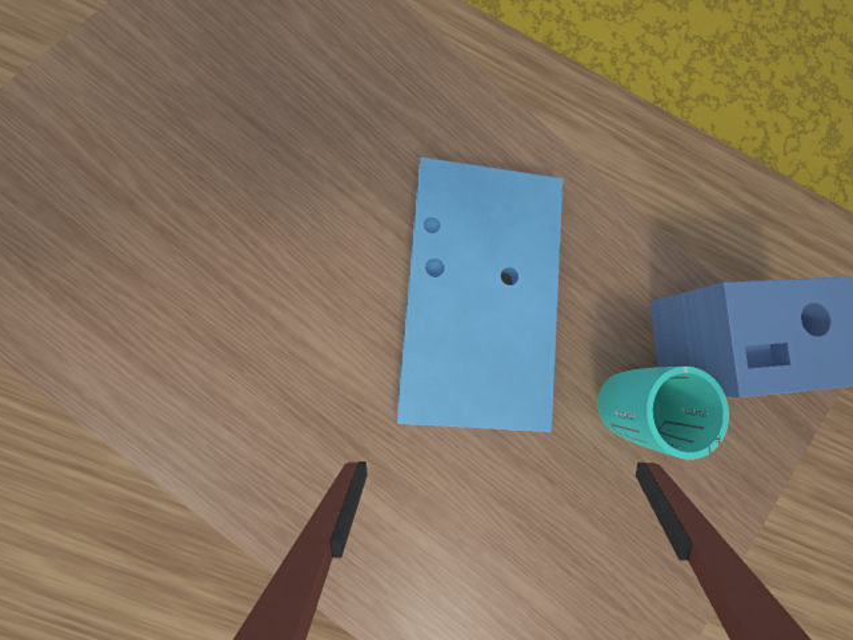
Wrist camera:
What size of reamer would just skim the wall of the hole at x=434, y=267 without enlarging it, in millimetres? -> 12 millimeters.
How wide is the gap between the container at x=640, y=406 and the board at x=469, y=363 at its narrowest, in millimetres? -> 35 millimeters.
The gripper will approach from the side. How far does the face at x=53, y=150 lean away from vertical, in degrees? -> 90 deg.
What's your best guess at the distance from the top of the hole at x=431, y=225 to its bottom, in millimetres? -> 5 millimeters.
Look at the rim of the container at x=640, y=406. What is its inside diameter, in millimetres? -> 41 millimeters.
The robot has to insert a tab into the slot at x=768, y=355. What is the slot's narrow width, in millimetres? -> 12 millimeters.
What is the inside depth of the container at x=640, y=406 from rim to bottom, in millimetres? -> 53 millimeters.
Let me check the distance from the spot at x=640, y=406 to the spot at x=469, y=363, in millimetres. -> 97 millimeters.
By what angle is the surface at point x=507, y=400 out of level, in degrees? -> 0 deg.
